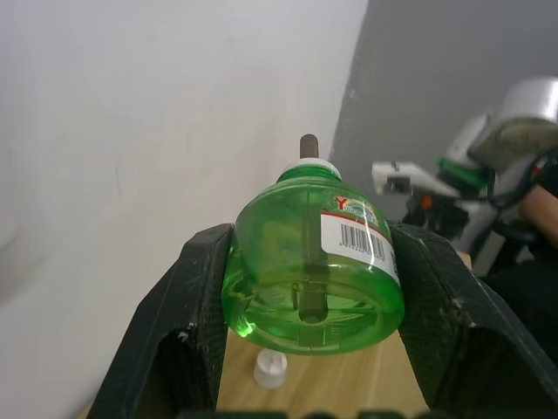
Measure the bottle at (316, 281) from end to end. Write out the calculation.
Actual size ≈ 4.8 cm
Endpoints: (242, 210), (380, 342)
Size in the image = √((380 - 242)² + (342 - 210)²) = 191 px
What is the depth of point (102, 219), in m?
0.22
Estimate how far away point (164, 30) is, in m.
0.23
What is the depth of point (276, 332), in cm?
8.7
